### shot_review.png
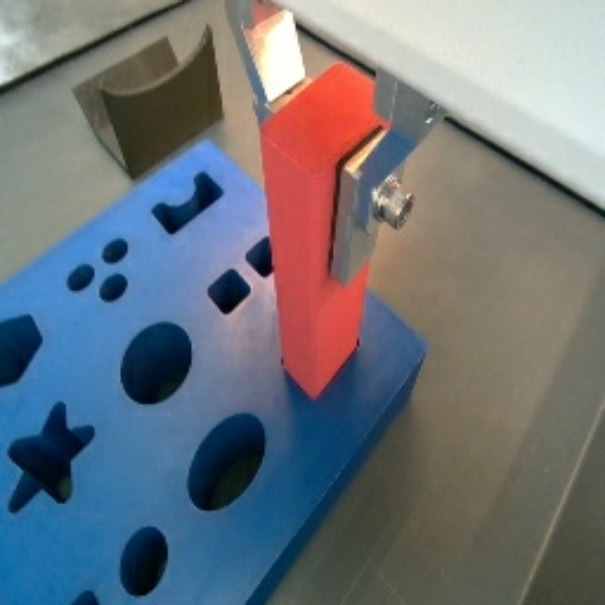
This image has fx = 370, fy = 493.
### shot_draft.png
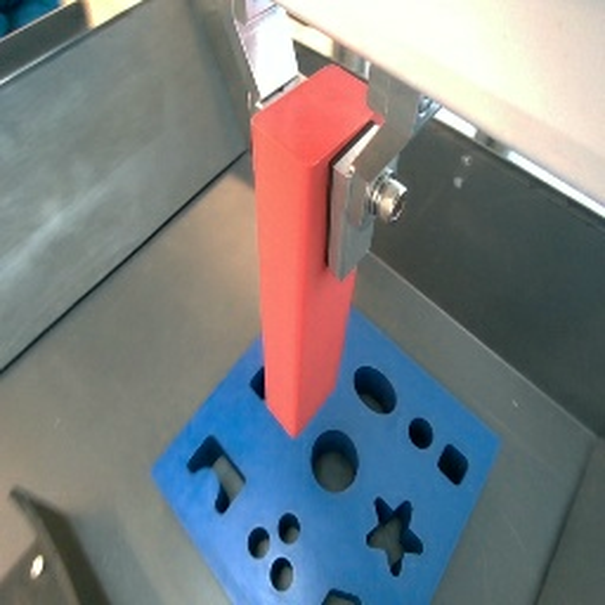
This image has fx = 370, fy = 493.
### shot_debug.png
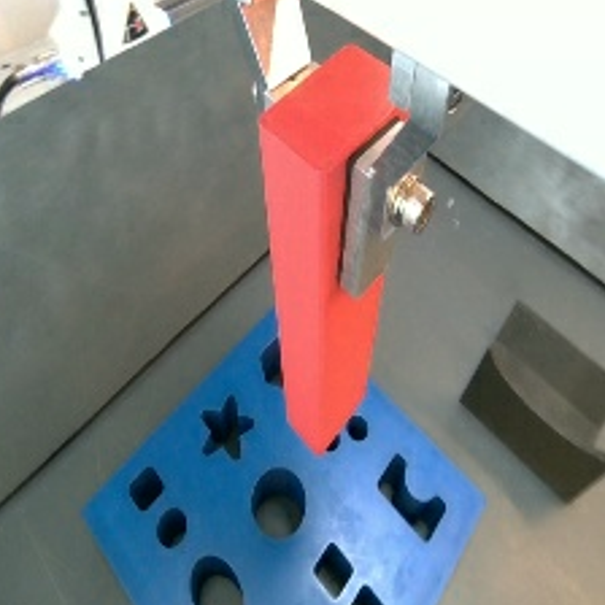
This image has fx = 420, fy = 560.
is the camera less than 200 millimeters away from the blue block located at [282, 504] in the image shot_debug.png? No.
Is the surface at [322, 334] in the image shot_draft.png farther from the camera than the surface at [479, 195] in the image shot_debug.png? No.
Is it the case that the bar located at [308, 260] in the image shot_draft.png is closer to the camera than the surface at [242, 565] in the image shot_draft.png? Yes.
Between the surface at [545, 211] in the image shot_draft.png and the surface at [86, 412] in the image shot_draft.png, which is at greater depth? The surface at [86, 412] in the image shot_draft.png.
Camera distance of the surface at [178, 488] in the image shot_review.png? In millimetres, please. ~186 millimeters.
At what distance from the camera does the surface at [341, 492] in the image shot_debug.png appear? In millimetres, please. ~333 millimeters.
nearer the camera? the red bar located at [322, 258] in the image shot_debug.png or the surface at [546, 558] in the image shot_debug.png The red bar located at [322, 258] in the image shot_debug.png.
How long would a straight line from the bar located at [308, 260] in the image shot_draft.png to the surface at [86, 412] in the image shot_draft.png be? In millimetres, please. ~385 millimeters.
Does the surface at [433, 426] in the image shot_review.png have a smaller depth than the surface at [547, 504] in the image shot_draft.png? Yes.
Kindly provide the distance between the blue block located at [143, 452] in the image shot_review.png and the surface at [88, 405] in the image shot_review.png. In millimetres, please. ~42 millimeters.
